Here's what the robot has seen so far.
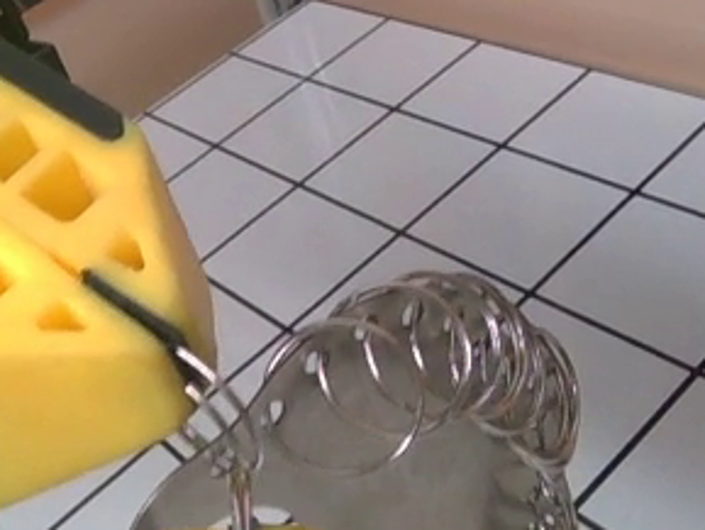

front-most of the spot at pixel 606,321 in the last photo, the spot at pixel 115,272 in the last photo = spot at pixel 115,272 in the last photo
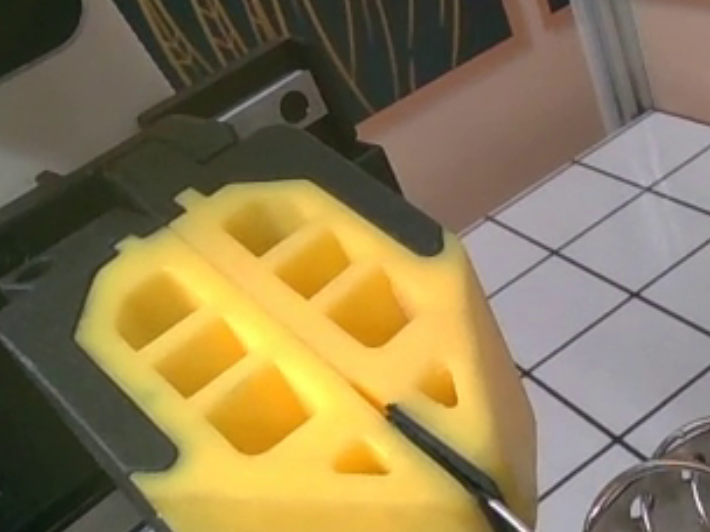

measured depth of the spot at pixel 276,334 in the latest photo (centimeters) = 12
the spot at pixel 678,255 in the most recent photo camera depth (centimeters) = 66
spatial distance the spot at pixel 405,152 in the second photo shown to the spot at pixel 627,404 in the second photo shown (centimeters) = 36
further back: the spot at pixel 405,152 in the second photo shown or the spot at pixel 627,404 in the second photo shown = spot at pixel 405,152 in the second photo shown
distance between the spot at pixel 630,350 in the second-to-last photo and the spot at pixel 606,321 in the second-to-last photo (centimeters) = 2
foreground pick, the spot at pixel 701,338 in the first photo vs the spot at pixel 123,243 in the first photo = spot at pixel 123,243 in the first photo
